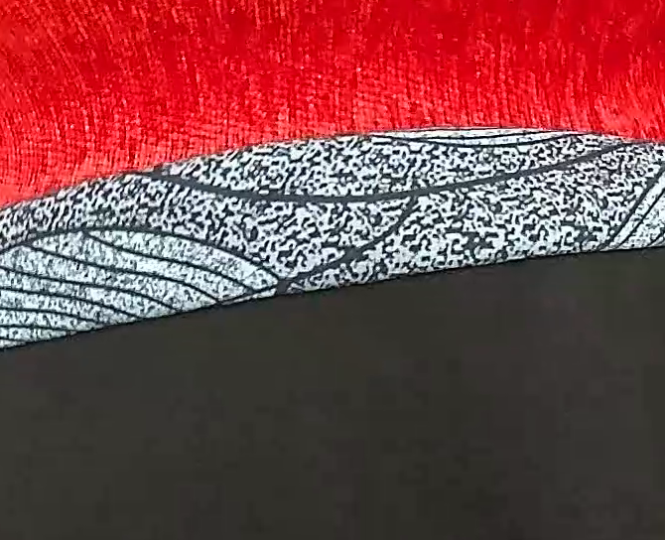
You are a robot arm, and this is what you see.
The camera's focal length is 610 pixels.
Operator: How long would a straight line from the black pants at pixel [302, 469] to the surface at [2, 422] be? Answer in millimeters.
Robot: roughly 69 millimeters
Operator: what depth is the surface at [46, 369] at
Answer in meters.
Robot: roughly 0.127 meters
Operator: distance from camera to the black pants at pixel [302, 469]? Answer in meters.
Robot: roughly 0.117 meters
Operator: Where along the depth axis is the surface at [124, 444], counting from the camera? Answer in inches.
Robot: roughly 4.7 inches
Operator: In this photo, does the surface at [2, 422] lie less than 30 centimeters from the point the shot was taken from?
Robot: yes
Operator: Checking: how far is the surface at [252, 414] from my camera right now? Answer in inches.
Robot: roughly 4.8 inches
